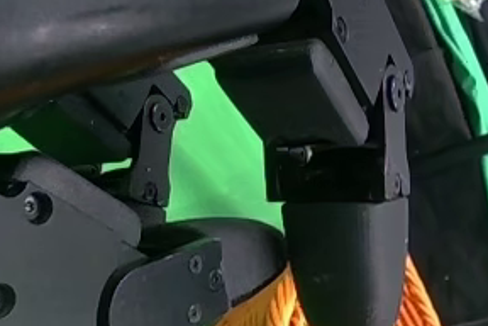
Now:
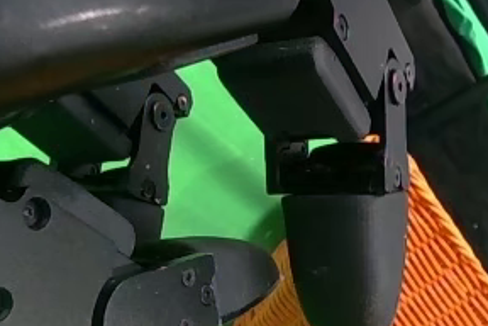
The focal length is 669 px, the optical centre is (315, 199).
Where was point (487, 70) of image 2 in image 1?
[483, 130]
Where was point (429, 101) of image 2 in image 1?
[422, 149]
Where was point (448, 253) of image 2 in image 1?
[414, 319]
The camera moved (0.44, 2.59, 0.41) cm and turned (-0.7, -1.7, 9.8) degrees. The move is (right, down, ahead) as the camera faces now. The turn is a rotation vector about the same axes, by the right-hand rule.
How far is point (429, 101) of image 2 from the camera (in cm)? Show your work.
Same point in image 1: (422, 149)
Lens distortion: small
Without the rotation = (422, 149) rotated by (0.7, 1.7, -9.8) degrees = (432, 121)
Parallax in y = 121 - 101 = 20 px
Pixels from centre = 121 - 199 = -78 px
Depth = (focal length * move down - pixels from centre * move ahead) / parallax = (669 * 2.59 - (-78) * 0.41) / 20 = (1732.71 - (-31.98)) / 20 = 1764.69 / 20 = 88.2 cm
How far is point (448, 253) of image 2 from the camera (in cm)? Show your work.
Same point in image 1: (414, 319)
Lens distortion: small
Without the rotation = (414, 319) rotated by (0.7, 1.7, -9.8) degrees = (452, 291)
Parallax in y = 291 - 253 = 38 px
Pixels from centre = 291 - 199 = 92 px
Depth = (focal length * move down - pixels from centre * move ahead) / parallax = (669 * 2.59 - 92 * 0.41) / 38 = (1732.71 - 37.72) / 38 = 1694.99 / 38 = 44.6 cm
